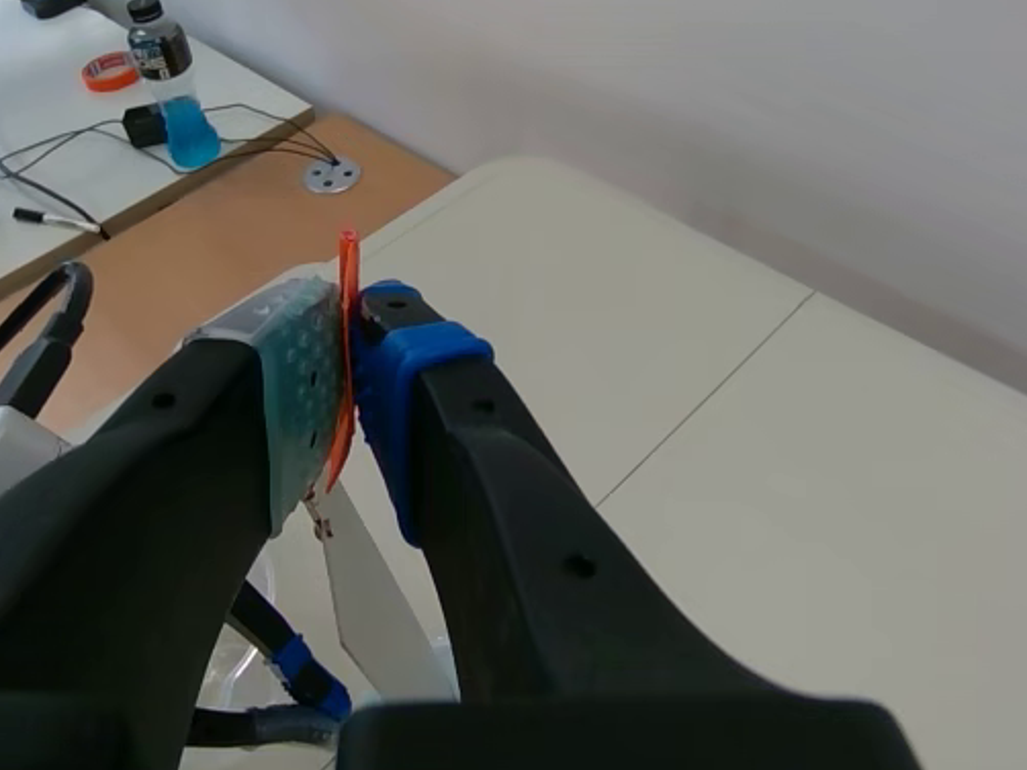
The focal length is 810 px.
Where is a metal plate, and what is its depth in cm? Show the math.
Pixel: (324, 179)
Opposite edges: (305, 183), (360, 168)
Size in the image = √((360 − 305)² + (183 − 168)²) = 57 px
True size ≈ 7.5 cm
Distance from the camera = focal length × true size / size in the image = 810 × 7.5 / 57 = 106.6 cm
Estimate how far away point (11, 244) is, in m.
1.000
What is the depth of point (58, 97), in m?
1.253
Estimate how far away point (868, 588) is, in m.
0.396
